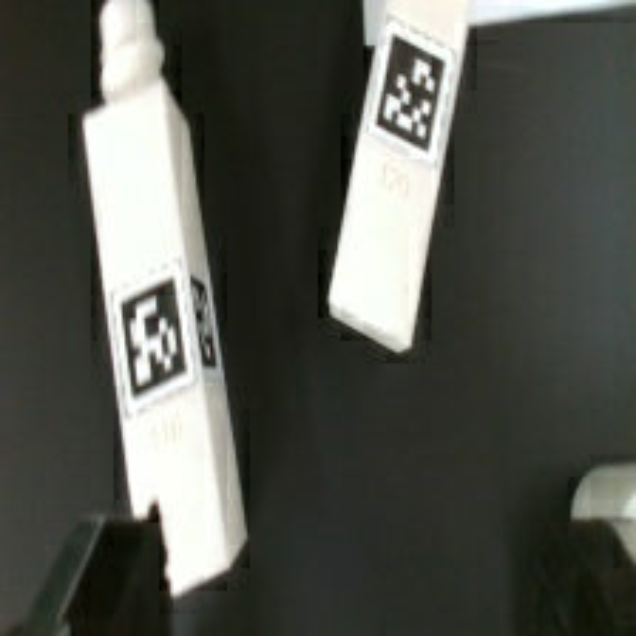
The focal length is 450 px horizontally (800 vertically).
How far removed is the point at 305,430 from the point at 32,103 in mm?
146

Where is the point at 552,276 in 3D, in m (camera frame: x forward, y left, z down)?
(0.187, -0.095, -0.008)

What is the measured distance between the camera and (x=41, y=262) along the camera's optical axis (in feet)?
0.64

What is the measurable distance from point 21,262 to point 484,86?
0.671 feet

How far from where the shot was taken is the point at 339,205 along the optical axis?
192 millimetres

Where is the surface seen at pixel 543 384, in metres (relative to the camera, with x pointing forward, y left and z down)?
(0.184, -0.090, 0.017)

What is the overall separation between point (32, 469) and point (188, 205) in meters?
0.09

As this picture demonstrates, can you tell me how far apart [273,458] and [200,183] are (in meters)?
0.07

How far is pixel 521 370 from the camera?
0.607 feet

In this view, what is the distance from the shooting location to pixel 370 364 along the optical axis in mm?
187

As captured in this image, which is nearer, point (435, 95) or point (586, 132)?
point (435, 95)

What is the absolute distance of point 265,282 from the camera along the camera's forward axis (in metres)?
0.19

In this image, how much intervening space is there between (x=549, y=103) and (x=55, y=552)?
234 mm

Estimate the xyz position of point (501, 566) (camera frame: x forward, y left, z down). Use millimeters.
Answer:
(181, -72, 57)

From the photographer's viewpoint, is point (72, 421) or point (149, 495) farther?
point (72, 421)

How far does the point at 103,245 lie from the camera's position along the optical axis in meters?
0.16

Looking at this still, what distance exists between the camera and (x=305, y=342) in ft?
0.62

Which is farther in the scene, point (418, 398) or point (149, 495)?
point (418, 398)

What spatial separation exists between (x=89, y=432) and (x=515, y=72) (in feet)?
0.66

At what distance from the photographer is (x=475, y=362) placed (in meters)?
0.19

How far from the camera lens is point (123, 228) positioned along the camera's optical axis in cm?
16.3
